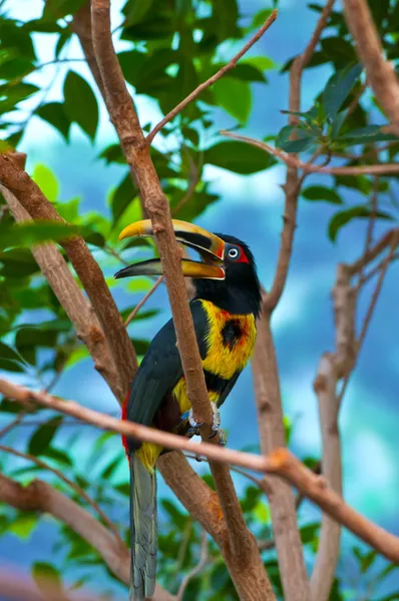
Q: What is the distance between the camera and pixel column 41, row 499 (m)? Number only.
A: 1.70
Q: camera to pixel column 216, row 351 distance pls
(Unit: m) Number only.
A: 1.56
Q: Now determine: pixel column 197, row 489 or pixel column 0, row 172, which is farther from the camera?
A: pixel column 197, row 489
Q: For the log: distance between the thin twig at column 211, row 79 and pixel column 41, row 499 (m)? Number only.
A: 0.75
Q: Find the real distance, not the image one, between pixel column 0, row 172 and pixel column 216, row 351. (Unit: m) Number only.
A: 0.41
Q: Estimate the distance between the camera and the thin twig at column 211, row 79. (Unit: m) Number only.
A: 1.18
